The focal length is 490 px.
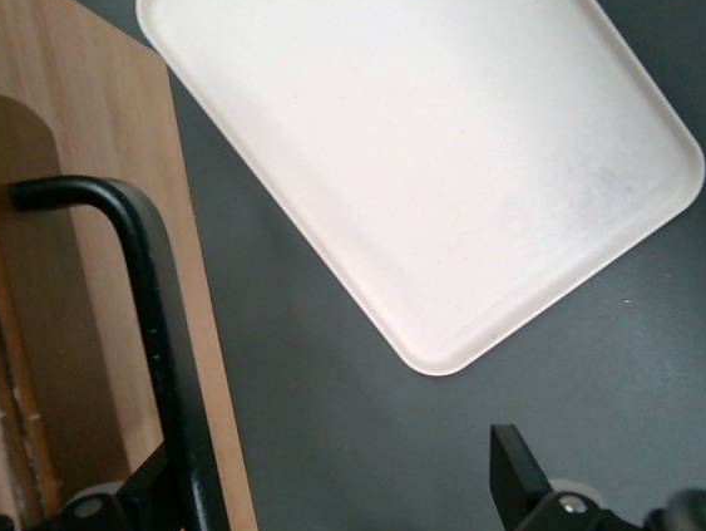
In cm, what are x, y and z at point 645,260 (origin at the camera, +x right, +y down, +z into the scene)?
(22.5, -0.4, 36.1)

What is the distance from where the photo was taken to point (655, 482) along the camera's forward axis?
38.4 centimetres

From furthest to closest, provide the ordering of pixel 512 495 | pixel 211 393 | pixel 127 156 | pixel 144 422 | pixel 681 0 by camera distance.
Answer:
pixel 681 0
pixel 211 393
pixel 127 156
pixel 144 422
pixel 512 495

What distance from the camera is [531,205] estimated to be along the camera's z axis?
0.364m

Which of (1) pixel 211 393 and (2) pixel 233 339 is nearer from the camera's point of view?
(1) pixel 211 393

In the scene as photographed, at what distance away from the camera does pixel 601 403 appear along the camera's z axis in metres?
0.380

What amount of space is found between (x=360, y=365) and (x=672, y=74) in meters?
0.323

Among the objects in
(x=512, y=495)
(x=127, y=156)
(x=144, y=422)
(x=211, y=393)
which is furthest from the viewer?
(x=211, y=393)

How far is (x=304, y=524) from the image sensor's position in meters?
0.425

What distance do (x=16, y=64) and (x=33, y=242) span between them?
53mm

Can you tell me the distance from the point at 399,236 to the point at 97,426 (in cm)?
27.0

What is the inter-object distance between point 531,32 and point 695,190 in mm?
170

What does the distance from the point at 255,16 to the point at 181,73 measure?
7.2 centimetres

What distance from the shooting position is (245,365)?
0.410m

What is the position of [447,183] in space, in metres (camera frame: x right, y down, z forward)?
(0.072, -0.063, 0.369)

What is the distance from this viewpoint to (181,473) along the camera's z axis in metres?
0.121

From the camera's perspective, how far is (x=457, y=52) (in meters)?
0.355

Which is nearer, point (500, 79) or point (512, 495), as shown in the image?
point (512, 495)

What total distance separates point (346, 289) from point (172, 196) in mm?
186

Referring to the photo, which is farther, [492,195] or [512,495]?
[492,195]

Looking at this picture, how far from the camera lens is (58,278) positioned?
0.452 ft

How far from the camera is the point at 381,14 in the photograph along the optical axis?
358 millimetres

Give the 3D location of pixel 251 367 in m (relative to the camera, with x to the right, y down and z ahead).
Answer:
(-0.085, 0.086, 0.410)
